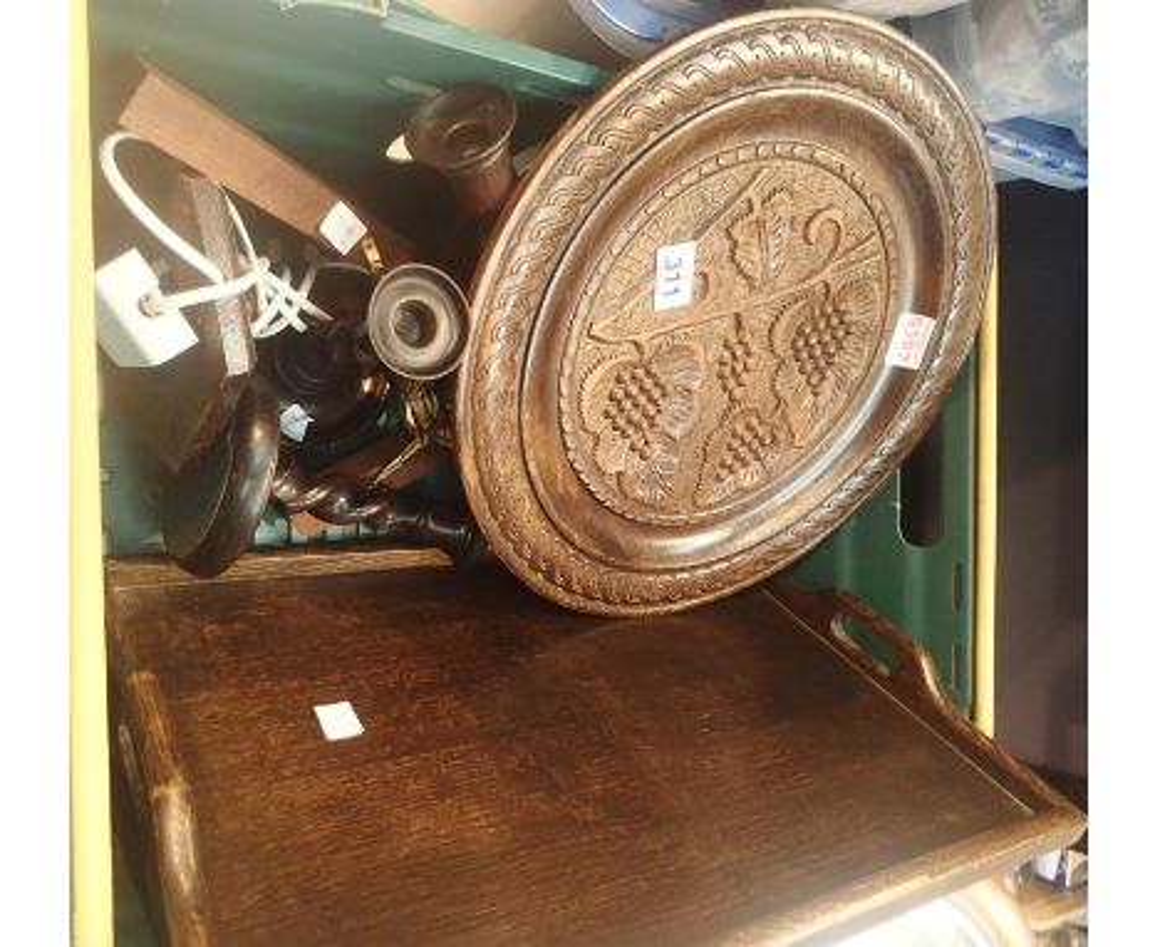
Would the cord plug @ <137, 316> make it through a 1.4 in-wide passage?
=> no
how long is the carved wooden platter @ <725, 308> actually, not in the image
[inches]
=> 14.1
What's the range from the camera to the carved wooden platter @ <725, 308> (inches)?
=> 31.4
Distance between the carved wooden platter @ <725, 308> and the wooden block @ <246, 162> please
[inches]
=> 10.4
